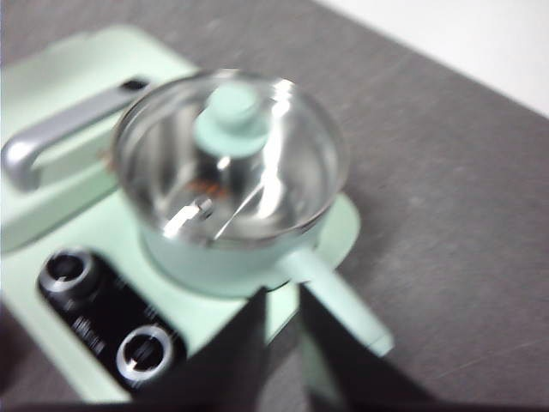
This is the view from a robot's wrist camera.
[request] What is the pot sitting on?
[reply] The pot is sitting on a mint green toy-like stove with black and silver knobs.
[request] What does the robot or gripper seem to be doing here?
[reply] It seems to be reaching toward the pot, perhaps to grasp its handle.
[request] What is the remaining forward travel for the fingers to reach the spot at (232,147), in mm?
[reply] 133
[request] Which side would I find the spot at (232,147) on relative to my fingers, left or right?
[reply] left
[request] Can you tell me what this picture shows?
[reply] A mint green pot with a clear cover and a long handle stands on a matching appliance with two knobs, on a dark grey surface, with dark blurry gripper parts at the bottom edge.
